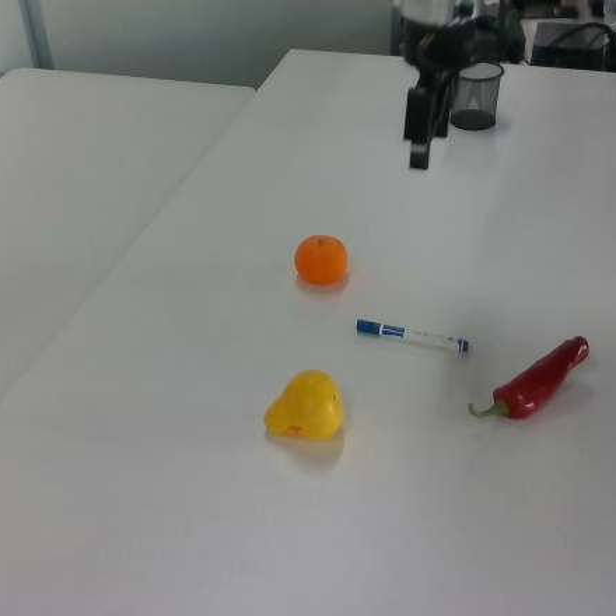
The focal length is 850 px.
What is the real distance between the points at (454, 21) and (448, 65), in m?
0.05
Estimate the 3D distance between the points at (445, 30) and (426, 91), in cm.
6.6
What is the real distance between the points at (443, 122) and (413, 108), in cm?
13.0
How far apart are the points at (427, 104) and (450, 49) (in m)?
0.06
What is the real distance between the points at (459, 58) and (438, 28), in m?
0.05
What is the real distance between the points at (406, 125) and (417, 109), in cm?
2.1
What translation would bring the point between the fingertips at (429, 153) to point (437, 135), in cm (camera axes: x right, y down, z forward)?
1.7, -2.7, 3.0
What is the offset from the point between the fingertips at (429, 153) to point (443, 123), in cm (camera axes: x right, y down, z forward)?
2.1, -3.9, 1.9
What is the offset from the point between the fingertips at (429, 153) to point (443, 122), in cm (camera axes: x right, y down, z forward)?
2.1, -4.0, 1.8
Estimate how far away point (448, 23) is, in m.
0.90
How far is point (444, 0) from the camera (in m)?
0.87
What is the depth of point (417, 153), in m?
0.96
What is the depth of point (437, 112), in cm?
94.9
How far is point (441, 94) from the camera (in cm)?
95.0
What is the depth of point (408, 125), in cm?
93.3
